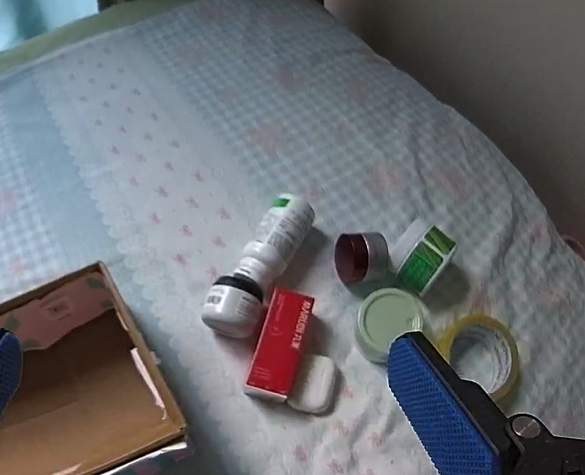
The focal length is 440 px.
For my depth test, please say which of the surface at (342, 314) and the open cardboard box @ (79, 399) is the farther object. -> Between the surface at (342, 314) and the open cardboard box @ (79, 399), the one lying at greater depth is the surface at (342, 314).
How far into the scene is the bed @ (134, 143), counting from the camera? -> In this image, the depth of the bed @ (134, 143) is roughly 53.3 centimeters.
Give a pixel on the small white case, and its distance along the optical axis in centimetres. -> (315, 392), 40.7 centimeters
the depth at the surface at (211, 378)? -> The z-distance from the camera to the surface at (211, 378) is 41.8 centimeters.
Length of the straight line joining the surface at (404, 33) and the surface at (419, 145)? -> The segment joining the surface at (404, 33) and the surface at (419, 145) has a length of 36.8 centimeters.
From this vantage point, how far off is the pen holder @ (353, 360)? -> The camera can't see the pen holder from here.
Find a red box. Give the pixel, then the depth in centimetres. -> (281, 344), 40.4 centimeters
